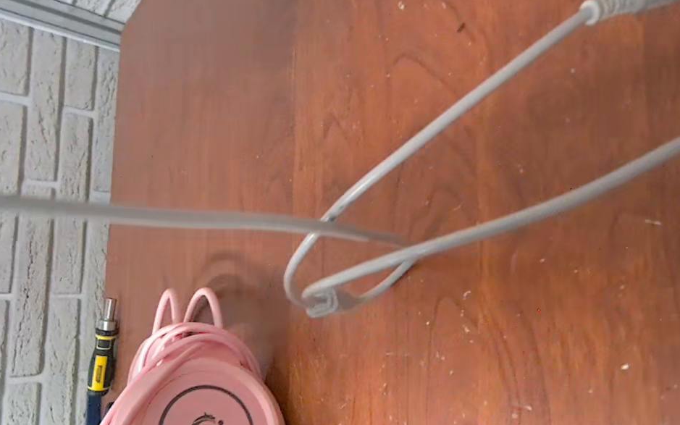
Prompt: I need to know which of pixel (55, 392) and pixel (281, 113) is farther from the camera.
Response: pixel (55, 392)

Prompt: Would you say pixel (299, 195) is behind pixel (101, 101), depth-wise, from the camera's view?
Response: nope

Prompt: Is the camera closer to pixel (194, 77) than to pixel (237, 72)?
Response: nope

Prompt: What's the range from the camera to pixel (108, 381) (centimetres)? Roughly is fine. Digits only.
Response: 62

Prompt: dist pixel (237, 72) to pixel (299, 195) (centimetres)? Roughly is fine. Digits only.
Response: 15

